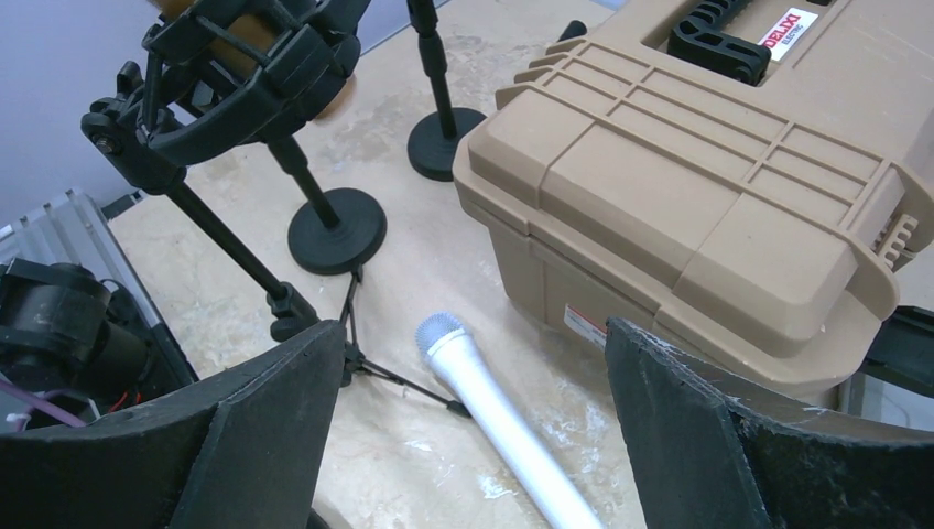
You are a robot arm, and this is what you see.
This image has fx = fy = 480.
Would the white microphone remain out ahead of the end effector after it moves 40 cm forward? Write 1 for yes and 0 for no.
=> 0
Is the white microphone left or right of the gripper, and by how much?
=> left 2.6 cm
